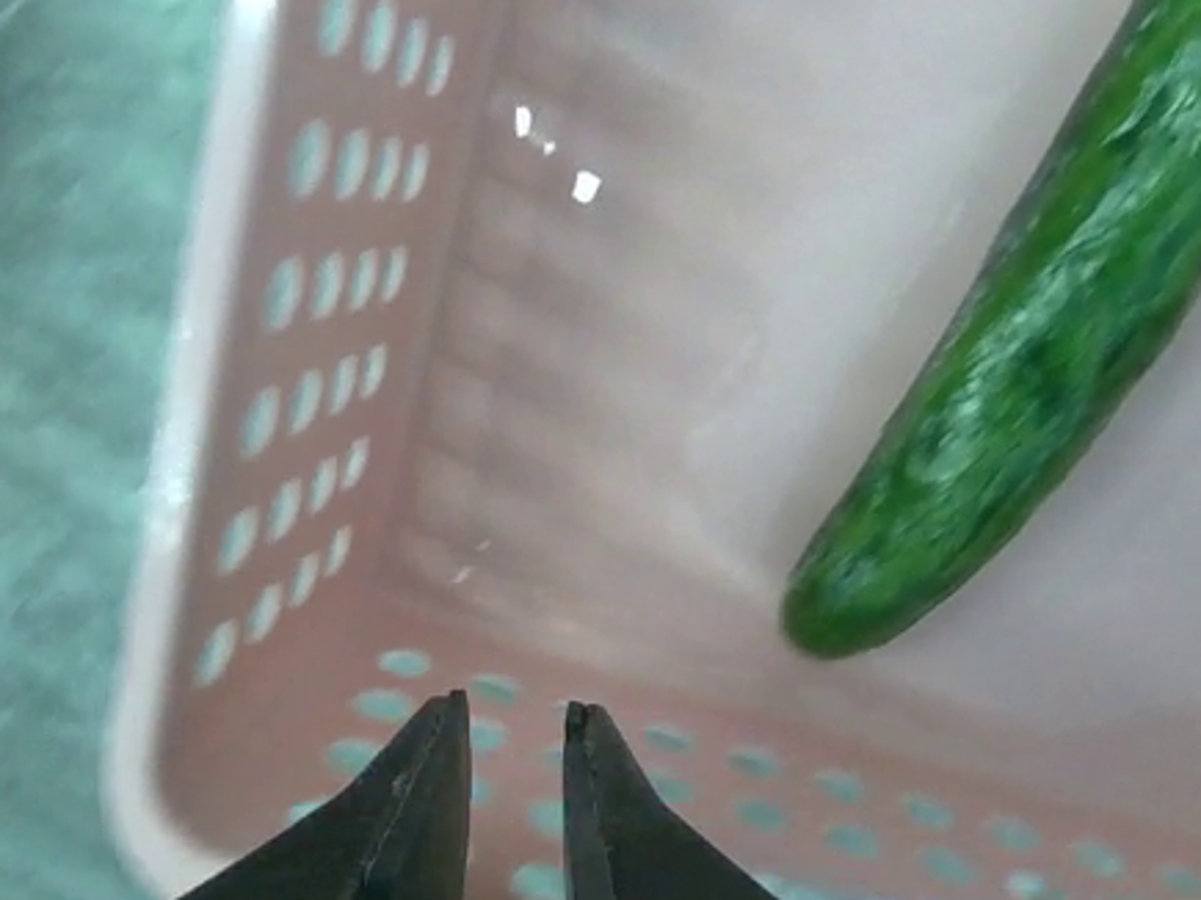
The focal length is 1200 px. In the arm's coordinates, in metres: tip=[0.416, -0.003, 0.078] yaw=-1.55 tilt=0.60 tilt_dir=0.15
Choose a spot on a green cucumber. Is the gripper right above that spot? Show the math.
Green cucumber: pixel (1125, 216)
Going straight down, the gripper lands at: (561, 579)
Gap right in the image ≈ 0.080 m
Gap up in the image ≈ 0.060 m
Image right, in the arm's axes = (cos(yaw), sin(yaw)) = (cos(-1.55), sin(-1.55)) = (0.021, -1.000)
Image up, in the arm's axes = (-sin(yaw), cos(yaw)) = (1.000, 0.021)
Move = gap right · image right + gap up · image up = 0.080 · (0.021, -1.000) + 0.060 · (1.000, 0.021) = (0.062, -0.079) m
New position = tip + move = (0.416, -0.003) + (0.062, -0.079) = (0.478, -0.082) m
Length of the move = √(0.062² + (-0.079)²) = 0.100 m
Lined up (within 0.02 m)? 0.100 ≥ 0.02, so no
